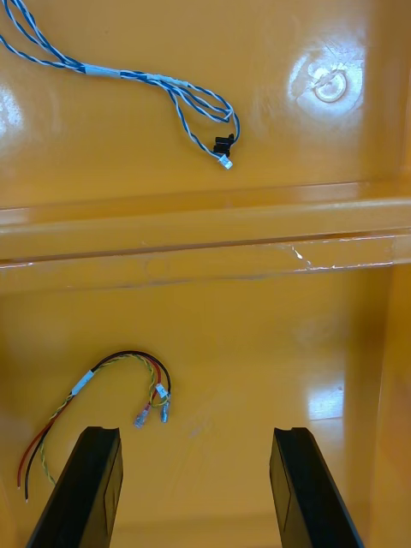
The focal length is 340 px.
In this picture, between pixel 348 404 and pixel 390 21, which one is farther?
pixel 348 404

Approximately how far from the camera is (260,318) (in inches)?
9.25

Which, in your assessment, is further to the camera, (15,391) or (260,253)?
(15,391)

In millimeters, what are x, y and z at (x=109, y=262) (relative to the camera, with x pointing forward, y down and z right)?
(155, -5, -41)

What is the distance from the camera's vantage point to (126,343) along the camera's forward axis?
23.7 centimetres

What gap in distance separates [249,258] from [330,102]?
0.116 meters

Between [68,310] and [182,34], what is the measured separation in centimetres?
18.2

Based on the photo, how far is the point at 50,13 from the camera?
0.181 metres

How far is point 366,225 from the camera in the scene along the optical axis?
0.155m

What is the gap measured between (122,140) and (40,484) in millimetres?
271

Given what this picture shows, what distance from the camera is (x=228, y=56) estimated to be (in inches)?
7.44

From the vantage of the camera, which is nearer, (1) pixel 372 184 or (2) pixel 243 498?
(1) pixel 372 184

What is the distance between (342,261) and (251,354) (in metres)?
0.110

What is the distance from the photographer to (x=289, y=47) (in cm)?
18.9

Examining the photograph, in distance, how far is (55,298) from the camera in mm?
227

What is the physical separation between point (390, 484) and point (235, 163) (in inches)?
10.28

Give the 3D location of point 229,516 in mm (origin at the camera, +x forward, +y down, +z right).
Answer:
(283, 206, 26)

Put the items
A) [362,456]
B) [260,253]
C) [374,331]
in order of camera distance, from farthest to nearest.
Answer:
1. [362,456]
2. [374,331]
3. [260,253]

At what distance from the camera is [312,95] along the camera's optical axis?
0.197 meters

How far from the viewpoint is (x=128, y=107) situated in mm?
195

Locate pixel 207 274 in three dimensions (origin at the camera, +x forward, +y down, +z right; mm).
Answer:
(158, 0, 4)

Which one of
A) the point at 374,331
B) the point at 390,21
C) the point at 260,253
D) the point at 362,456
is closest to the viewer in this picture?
the point at 260,253

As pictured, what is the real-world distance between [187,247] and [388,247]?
94mm
